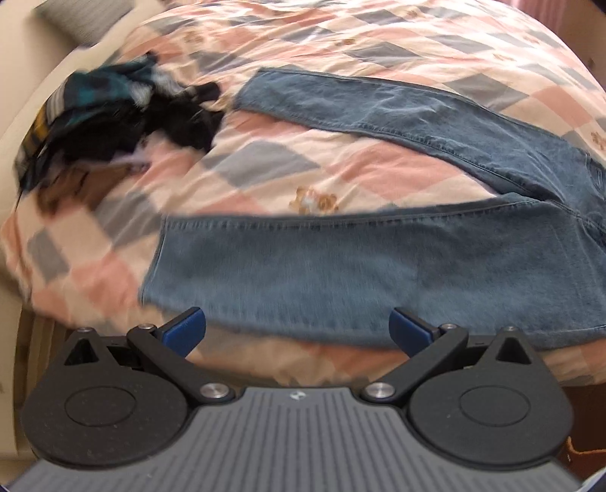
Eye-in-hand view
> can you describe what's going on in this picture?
a pair of blue jeans is spread out on a bed with a pink, grey and cream checked cover. a pile of crumpled dark and plaid clothes sits off to the left. the black and grey gripper is at the bottom with its jaws open.
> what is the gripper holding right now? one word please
nothing
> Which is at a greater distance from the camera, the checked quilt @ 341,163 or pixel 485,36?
I think pixel 485,36.
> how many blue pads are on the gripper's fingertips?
two pads
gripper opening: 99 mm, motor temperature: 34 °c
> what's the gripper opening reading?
the gripper opening reads 99 mm.
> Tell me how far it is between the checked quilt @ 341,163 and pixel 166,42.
Somewhere around 69.0 centimetres.
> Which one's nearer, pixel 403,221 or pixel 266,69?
I'd say pixel 403,221.
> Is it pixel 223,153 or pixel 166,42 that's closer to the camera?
Pixel 223,153 is closer to the camera.
